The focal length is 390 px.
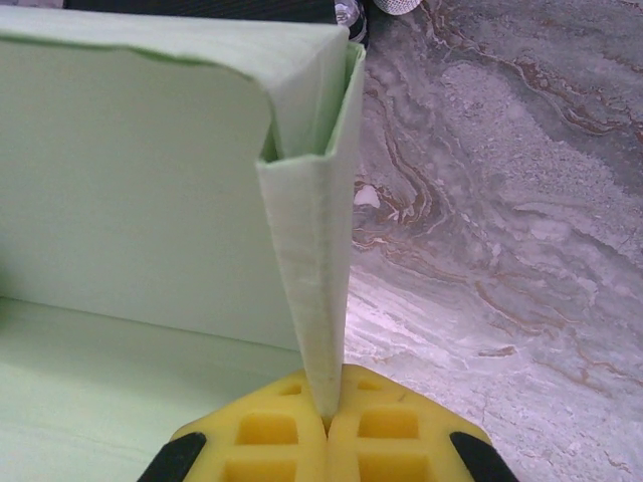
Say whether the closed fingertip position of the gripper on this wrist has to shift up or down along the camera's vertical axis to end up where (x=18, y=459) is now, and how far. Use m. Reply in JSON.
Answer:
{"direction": "down", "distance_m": 0.035}

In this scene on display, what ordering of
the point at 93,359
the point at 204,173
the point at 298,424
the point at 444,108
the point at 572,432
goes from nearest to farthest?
1. the point at 298,424
2. the point at 204,173
3. the point at 93,359
4. the point at 572,432
5. the point at 444,108

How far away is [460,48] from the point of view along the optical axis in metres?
0.32

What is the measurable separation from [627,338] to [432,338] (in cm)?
12.1

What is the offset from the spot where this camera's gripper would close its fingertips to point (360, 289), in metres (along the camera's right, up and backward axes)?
(0.028, -0.002, -0.214)

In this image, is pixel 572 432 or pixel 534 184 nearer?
pixel 572 432

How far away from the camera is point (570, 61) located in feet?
0.94

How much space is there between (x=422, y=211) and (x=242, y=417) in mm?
255

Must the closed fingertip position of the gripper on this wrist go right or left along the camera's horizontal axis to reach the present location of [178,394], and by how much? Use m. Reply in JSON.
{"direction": "left", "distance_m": 0.052}

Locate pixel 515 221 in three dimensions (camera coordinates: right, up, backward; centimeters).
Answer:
(13.8, 1.4, -28.0)

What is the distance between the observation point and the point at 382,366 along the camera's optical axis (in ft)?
0.96

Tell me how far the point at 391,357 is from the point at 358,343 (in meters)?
0.03

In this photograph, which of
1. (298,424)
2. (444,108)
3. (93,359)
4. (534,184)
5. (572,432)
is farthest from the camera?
(444,108)

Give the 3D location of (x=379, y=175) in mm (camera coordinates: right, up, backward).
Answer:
(46, 54, -318)

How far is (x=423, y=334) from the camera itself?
287 millimetres

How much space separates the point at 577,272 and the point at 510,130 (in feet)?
0.37

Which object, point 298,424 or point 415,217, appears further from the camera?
point 415,217

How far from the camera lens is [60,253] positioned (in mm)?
150

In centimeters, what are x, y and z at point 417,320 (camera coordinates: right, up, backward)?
(7.0, -5.9, -29.0)

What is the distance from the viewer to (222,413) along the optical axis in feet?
0.23

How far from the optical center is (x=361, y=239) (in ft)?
1.03

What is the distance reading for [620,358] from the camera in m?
0.25

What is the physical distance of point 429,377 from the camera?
28.0 cm

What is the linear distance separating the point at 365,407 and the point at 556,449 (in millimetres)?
250

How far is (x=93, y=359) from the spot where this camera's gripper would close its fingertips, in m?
0.10

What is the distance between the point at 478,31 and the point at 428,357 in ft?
0.85

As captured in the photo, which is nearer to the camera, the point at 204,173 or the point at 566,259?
the point at 204,173
